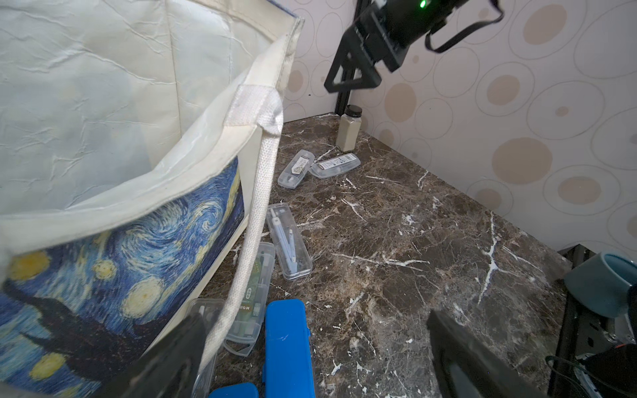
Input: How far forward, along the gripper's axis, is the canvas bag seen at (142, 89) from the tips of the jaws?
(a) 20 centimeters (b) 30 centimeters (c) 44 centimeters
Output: a
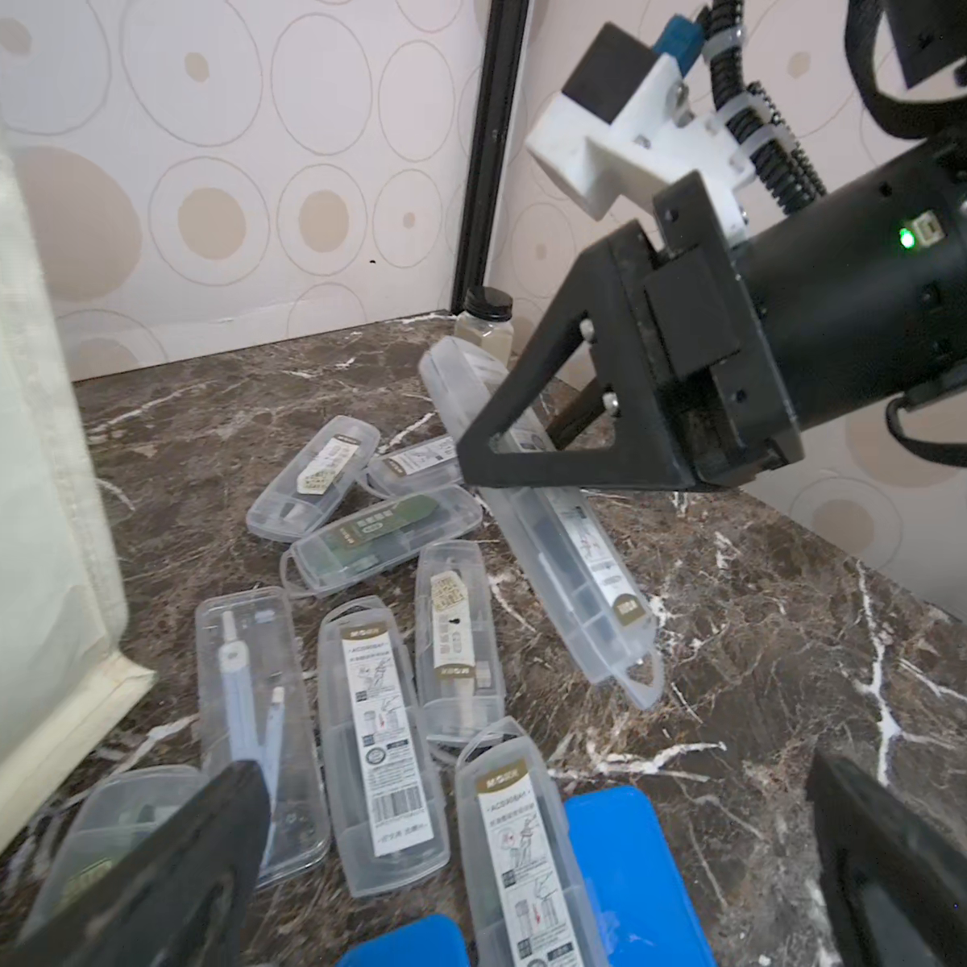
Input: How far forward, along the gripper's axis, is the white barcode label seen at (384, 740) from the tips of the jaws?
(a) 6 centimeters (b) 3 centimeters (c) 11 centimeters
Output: c
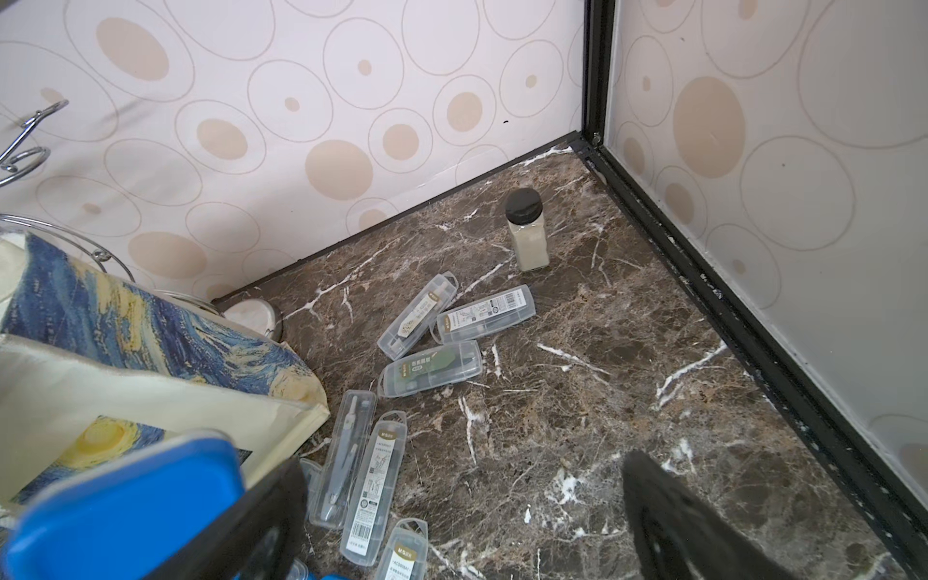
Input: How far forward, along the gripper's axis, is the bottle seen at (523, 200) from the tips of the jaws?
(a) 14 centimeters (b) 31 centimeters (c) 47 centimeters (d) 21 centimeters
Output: b
